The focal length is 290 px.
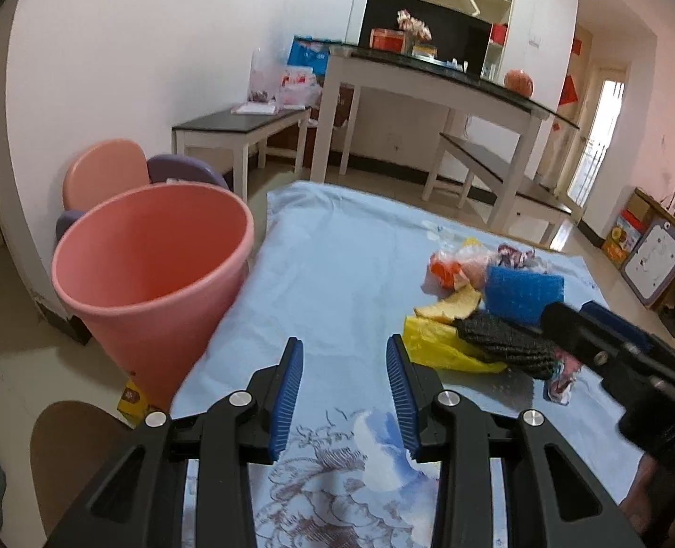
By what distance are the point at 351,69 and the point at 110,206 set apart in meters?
0.670

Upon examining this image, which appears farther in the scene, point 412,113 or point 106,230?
point 412,113

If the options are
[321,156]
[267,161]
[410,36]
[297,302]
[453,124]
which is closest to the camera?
[297,302]

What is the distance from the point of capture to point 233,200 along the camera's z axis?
0.997ft

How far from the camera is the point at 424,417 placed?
0.239 feet

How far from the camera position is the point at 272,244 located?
29.8 centimetres

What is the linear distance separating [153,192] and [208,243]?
4.07 inches

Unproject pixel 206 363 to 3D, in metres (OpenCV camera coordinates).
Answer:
(-0.092, 0.063, 0.183)

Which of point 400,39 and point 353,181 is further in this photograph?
point 353,181

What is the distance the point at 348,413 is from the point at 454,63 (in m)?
1.508

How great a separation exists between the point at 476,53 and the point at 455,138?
0.561 m

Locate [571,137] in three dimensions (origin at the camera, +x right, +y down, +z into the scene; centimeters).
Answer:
(272.3, -158.8, 227.8)

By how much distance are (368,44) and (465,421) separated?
175.8 cm

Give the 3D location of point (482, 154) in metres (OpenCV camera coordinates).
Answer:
(0.726, -0.599, 1.233)

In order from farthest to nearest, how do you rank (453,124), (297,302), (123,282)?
(453,124) > (123,282) > (297,302)

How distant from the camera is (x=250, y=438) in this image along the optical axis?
0.066 meters

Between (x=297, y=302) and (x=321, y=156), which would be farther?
(x=321, y=156)

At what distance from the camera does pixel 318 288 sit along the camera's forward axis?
267 millimetres

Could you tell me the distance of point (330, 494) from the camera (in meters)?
0.133

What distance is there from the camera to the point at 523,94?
0.512 meters

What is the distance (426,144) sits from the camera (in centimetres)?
180.4

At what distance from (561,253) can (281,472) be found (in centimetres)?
55.8

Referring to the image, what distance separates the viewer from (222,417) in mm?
69
